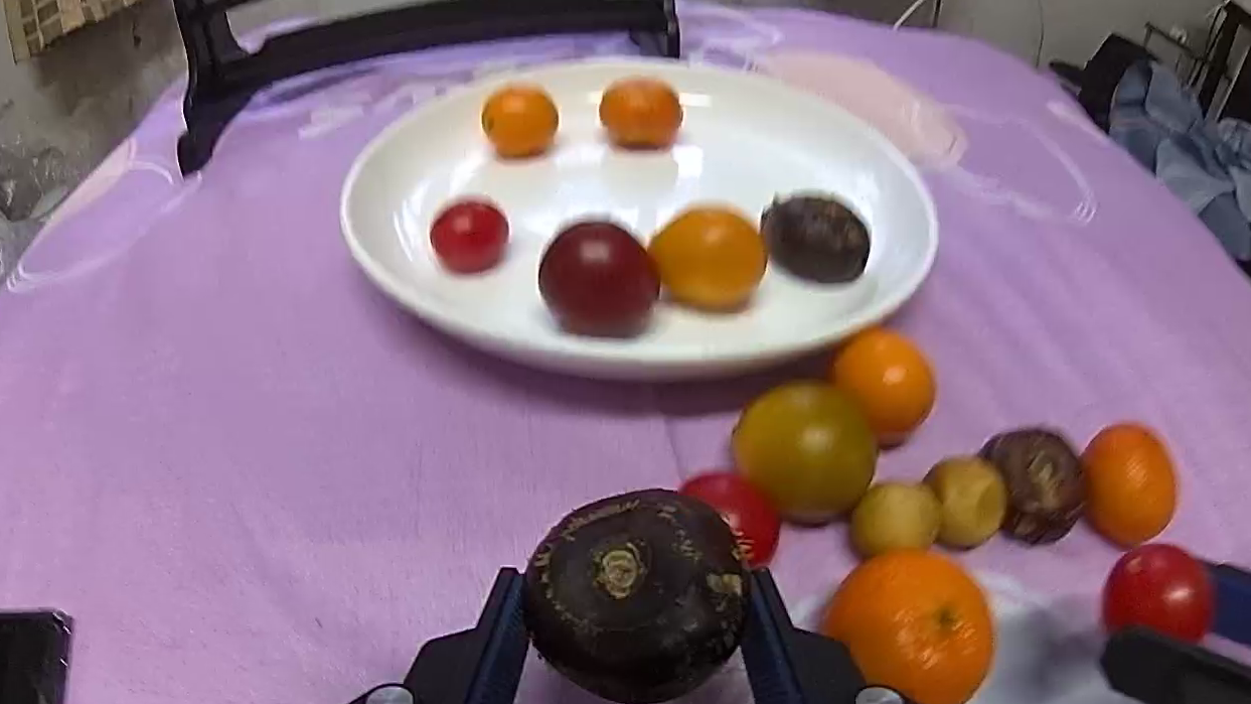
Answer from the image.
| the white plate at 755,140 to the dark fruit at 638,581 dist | 28.3 centimeters |
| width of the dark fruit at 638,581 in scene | 4.1 centimeters |
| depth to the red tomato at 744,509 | 15.3 centimeters |
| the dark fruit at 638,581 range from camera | 10.8 centimeters |
